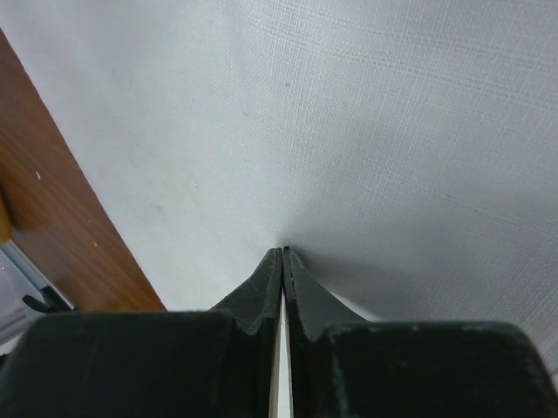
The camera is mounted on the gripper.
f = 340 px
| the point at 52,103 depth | 22.2 centimetres |
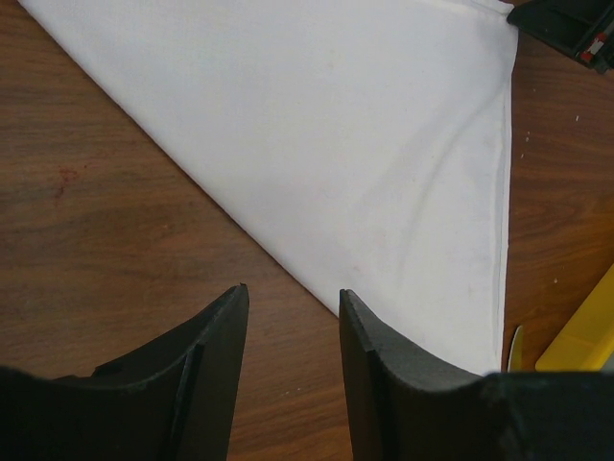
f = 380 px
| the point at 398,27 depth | 31.2 centimetres |
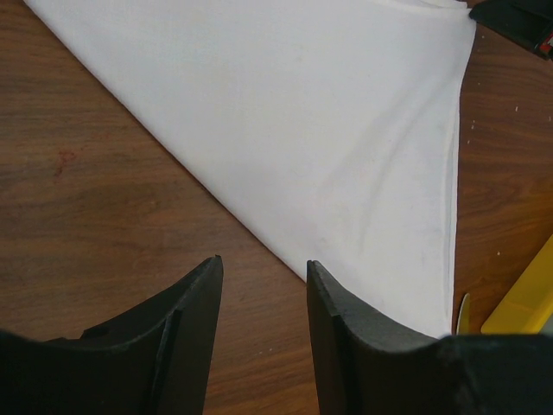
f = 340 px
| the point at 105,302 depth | 24.1 centimetres |
